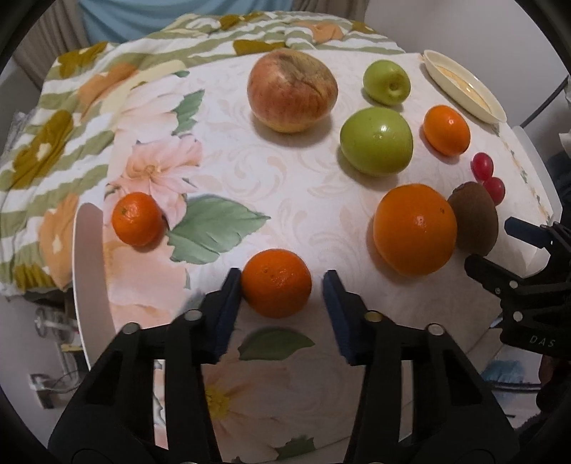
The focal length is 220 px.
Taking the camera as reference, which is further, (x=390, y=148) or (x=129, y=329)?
(x=390, y=148)

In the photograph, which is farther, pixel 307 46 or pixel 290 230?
pixel 307 46

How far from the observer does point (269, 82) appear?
0.125 metres

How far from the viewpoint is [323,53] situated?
249mm

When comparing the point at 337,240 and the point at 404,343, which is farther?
the point at 337,240

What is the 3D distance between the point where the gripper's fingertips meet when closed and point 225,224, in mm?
51

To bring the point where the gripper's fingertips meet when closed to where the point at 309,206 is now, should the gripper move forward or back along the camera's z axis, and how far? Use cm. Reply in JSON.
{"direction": "forward", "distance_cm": 2.0}

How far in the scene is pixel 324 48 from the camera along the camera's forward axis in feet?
2.033

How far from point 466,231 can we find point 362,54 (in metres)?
0.305

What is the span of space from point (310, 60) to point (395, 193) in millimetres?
119

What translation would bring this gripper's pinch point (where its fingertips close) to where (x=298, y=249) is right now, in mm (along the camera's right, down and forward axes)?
(9, -15, 8)

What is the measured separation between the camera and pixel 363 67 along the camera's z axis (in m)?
0.241

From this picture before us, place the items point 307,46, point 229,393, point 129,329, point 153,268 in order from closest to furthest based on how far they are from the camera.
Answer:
1. point 129,329
2. point 229,393
3. point 153,268
4. point 307,46

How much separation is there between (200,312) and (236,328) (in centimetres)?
4.9

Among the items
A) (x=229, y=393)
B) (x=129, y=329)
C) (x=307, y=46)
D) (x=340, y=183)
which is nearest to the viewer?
(x=129, y=329)

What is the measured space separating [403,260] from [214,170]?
14.2 centimetres

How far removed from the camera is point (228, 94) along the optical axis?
196 mm

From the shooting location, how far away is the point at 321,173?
0.162m

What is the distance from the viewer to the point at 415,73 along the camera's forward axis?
260mm

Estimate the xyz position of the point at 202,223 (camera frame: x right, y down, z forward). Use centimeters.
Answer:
(-5.5, 0.4, 14.1)

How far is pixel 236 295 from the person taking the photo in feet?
0.329

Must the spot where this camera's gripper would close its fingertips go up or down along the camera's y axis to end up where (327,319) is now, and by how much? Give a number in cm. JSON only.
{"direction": "down", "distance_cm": 2.6}

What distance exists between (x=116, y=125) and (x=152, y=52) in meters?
0.351

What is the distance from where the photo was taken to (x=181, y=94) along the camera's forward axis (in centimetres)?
19.7

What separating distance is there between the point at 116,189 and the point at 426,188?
0.752 ft

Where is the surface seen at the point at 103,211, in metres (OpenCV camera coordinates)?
(-0.142, -0.006, 0.130)

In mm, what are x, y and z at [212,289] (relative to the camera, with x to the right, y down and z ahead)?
(-44, 44, 125)
